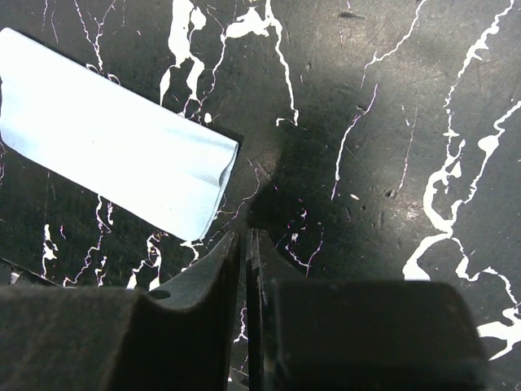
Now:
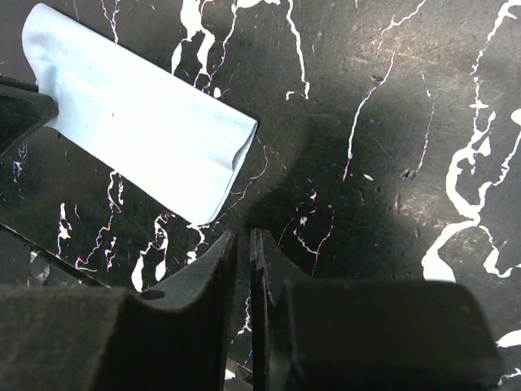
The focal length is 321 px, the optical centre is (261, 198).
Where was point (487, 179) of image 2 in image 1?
[458, 198]
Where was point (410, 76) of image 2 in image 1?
[391, 107]
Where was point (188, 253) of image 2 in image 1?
[182, 270]
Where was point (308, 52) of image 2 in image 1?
[296, 82]
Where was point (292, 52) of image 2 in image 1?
[281, 81]
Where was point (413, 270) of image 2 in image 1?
[395, 277]
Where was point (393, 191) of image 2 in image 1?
[377, 209]
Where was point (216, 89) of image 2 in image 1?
[207, 114]
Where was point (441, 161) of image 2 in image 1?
[419, 182]
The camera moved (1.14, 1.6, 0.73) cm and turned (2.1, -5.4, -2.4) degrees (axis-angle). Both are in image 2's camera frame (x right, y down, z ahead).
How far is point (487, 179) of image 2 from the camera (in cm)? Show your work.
Same point in image 1: (458, 198)
Lens distortion: small
With the camera's turn undone = (458, 198) rotated by (-2.1, 5.4, 2.4) degrees = (502, 220)
Parallax in y = 220 − 179 = 41 px
Pixels from centre = 220 − 198 = 22 px
Depth = (focal length × move down − pixels from centre × move ahead) / parallax = (321 × 1.6 − 22 × 0.73) / 41 = (513.6 − 16.06) / 41 = 497.54 / 41 = 12.1 cm
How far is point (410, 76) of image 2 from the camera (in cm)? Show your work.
Same point in image 1: (391, 107)
Lens distortion: small
With the camera's turn undone = (391, 107) rotated by (-2.1, 5.4, 2.4) degrees = (430, 122)
Parallax in y = 122 − 76 = 46 px
Pixels from centre = 122 − 198 = -76 px
Depth = (focal length × move down − pixels from centre × move ahead) / parallax = (321 × 1.6 − (-76) × 0.73) / 46 = (513.6 − (-55.48)) / 46 = 569.08 / 46 = 12.4 cm
